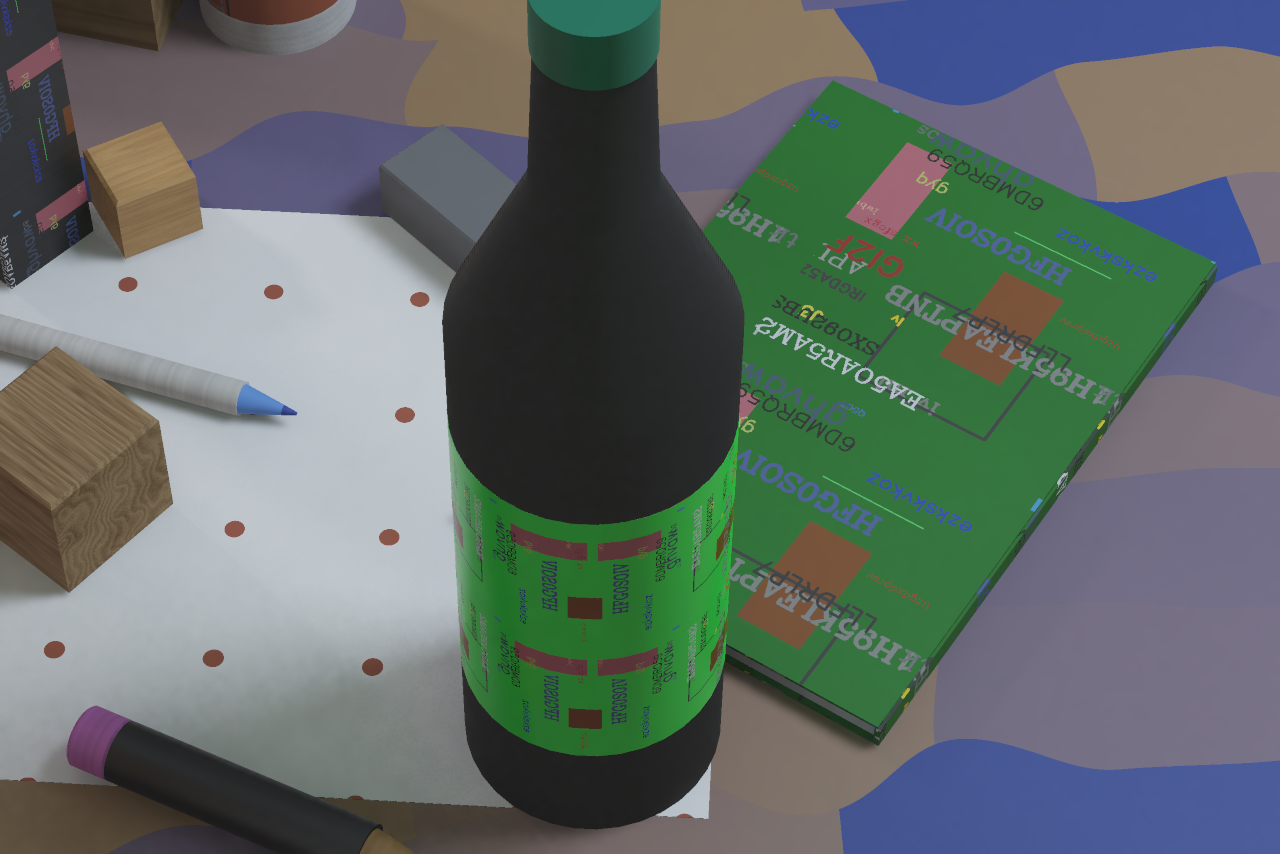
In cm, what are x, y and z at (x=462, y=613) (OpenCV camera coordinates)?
(-4.9, 5.2, 89.4)

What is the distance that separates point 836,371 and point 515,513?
23.0 centimetres

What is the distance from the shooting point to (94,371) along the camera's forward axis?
1.028m

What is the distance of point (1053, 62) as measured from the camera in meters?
1.126

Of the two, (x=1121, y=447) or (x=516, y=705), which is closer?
(x=516, y=705)

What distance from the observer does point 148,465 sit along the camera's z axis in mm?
979

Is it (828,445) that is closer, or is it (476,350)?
(476,350)

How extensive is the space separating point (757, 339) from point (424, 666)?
158mm

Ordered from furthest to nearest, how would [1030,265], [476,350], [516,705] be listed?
[1030,265] → [516,705] → [476,350]

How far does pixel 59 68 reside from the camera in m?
1.010

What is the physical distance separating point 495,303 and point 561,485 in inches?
2.04

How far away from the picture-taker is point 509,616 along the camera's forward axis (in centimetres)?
86.2

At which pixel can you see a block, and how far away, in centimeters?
(75, 469), 95.7 centimeters

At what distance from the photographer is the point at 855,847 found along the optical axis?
93.3 cm

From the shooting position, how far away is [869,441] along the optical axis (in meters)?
1.011

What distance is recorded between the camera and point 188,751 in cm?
92.9

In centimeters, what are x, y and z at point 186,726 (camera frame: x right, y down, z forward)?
(-13.4, 8.9, 95.5)

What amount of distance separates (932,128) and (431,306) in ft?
0.597

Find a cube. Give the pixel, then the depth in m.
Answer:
[143,189], 1.047 m
